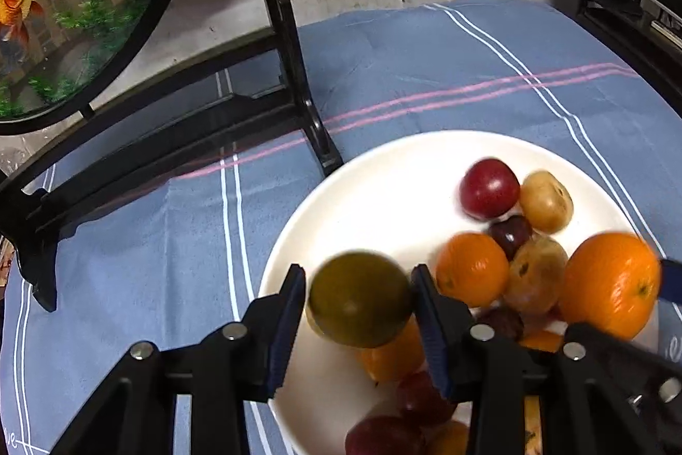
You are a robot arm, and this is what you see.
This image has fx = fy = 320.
Q: Suppose a cable pulls the larger yellow-green fruit at x=360, y=292 and the small orange fruit at x=473, y=267 toward the lens at the same speed. Does the small orange fruit at x=473, y=267 arrive first? Format: JSON
A: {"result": "no"}
Q: Working up from the photo's lower edge, would the dark purple fruit at x=383, y=447 be met later than the small orange fruit at x=473, y=267? Format: JSON
A: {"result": "no"}
Q: To give the larger yellow-green fruit at x=360, y=292 more sideways clearance from the small orange fruit at x=473, y=267, which way should the larger yellow-green fruit at x=360, y=292 be slid in the image, left or right? Format: JSON
A: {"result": "left"}
Q: With y pointing up, when moving the mouse from the dark purple fruit at x=383, y=447 to the larger yellow-green fruit at x=360, y=292, is the vertical offset positive or negative? Format: JSON
A: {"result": "positive"}
Q: A robot ignoring depth compares the image sizes of the dark purple fruit at x=383, y=447 and the small orange fruit at x=473, y=267. Would it underestimate or overestimate the true size of the dark purple fruit at x=383, y=447 relative to the small orange fruit at x=473, y=267? Format: JSON
A: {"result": "overestimate"}
Q: If you sort the larger yellow-green fruit at x=360, y=292 and the small orange fruit at x=473, y=267 by x ascending, which is at index 0, the larger yellow-green fruit at x=360, y=292 or the small orange fruit at x=473, y=267? Format: JSON
A: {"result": "the larger yellow-green fruit"}
